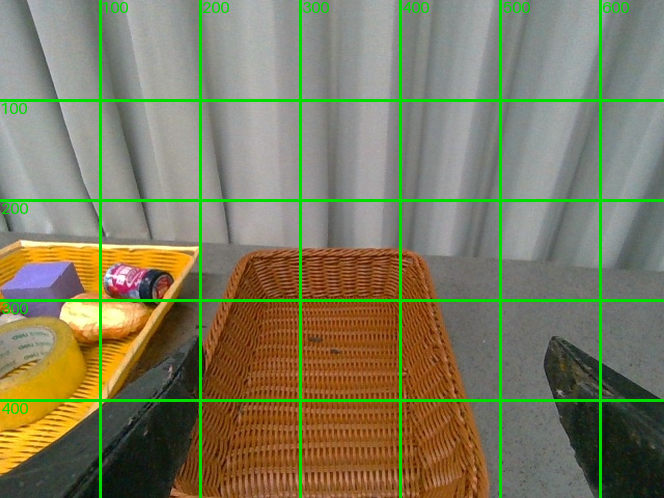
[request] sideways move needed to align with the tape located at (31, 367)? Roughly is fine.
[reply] left by 30 cm
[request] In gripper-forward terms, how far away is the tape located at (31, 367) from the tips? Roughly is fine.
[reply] 21 cm
